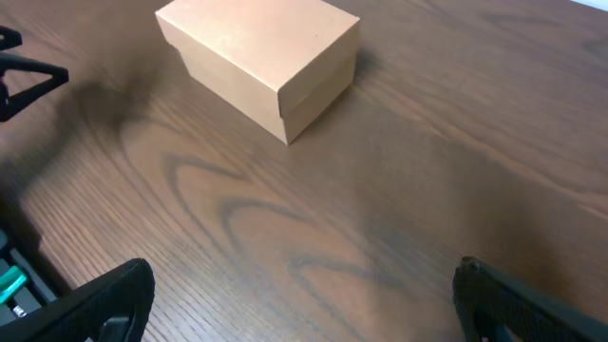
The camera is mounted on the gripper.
Find the depth of point (594, 148). Measure in cm. Reply in plain English. The camera is separated from point (594, 148) by 35.4cm.
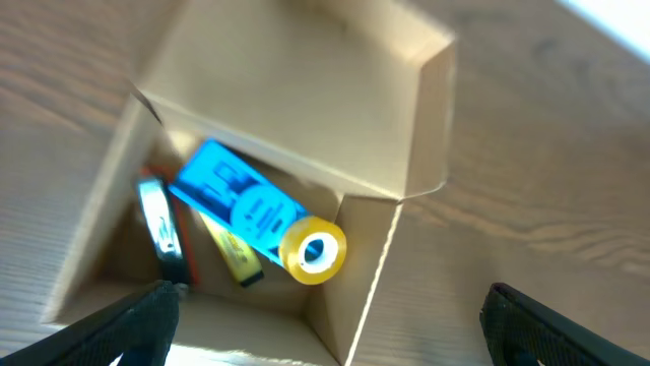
Find the depth of point (14, 263). Measure in cm. Reply in plain English. The camera is separated from point (14, 263) by 24.6cm.
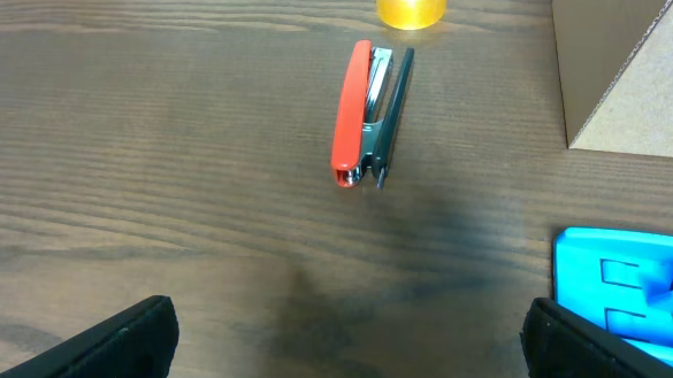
Find the depth of point (463, 186). Measure in cm. Reply in plain English. The camera is separated from point (463, 186) by 20.4cm.
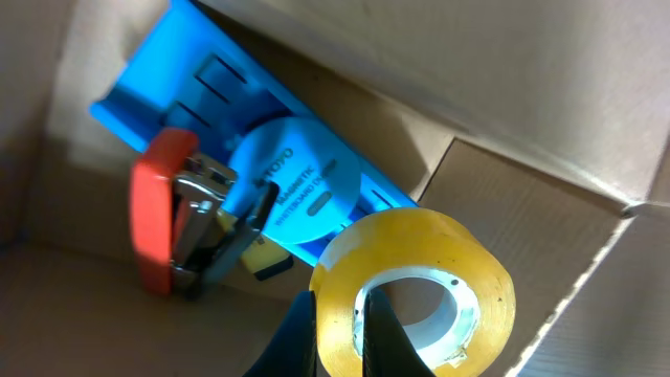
Find the depth of point (576, 276). Measure in cm. Reply in plain English. The camera is separated from point (576, 276) by 10.4cm.
